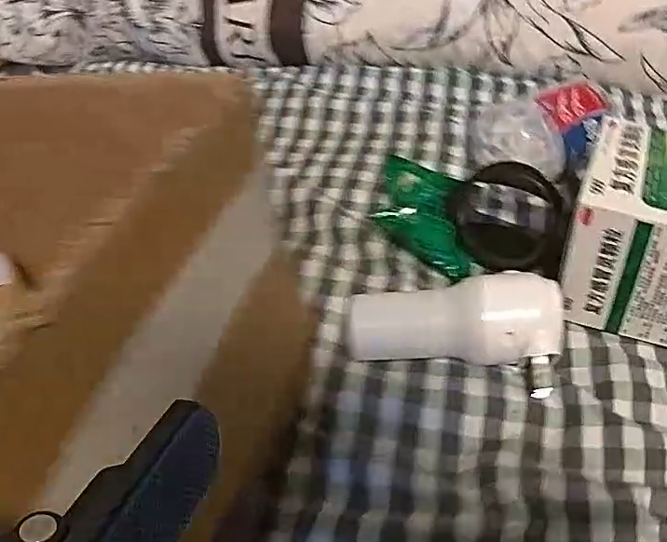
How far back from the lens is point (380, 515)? Approx. 22 centimetres.
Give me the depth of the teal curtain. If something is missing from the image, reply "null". null
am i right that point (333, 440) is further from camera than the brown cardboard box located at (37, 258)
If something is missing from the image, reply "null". No.
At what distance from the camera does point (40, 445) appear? Approx. 11 centimetres.
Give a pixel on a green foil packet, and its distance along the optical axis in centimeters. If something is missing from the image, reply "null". (422, 210), 32 centimetres
